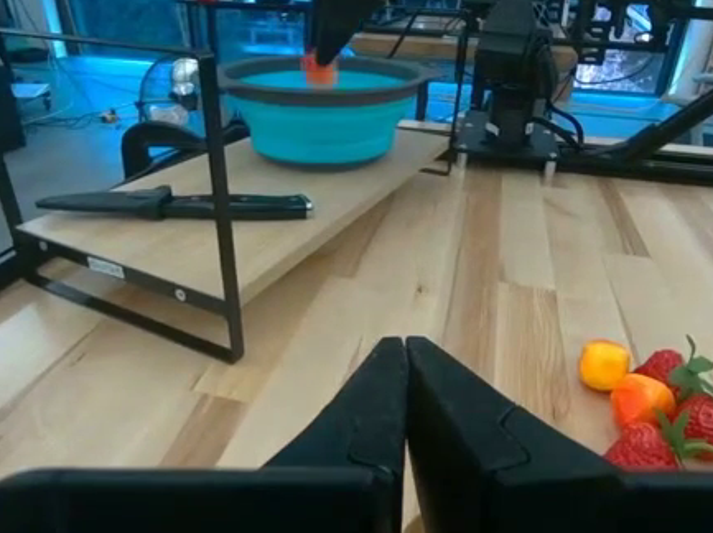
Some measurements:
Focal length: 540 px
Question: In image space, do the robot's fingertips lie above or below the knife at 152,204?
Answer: Below.

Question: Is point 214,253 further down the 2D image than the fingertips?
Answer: No.

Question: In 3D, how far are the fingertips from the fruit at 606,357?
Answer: 0.240 meters.

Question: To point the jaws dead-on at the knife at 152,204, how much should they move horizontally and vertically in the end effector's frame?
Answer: 0.167 meters left and 0.036 meters down.

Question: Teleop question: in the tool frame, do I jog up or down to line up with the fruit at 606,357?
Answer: Down.

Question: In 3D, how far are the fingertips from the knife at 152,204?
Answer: 0.336 meters.

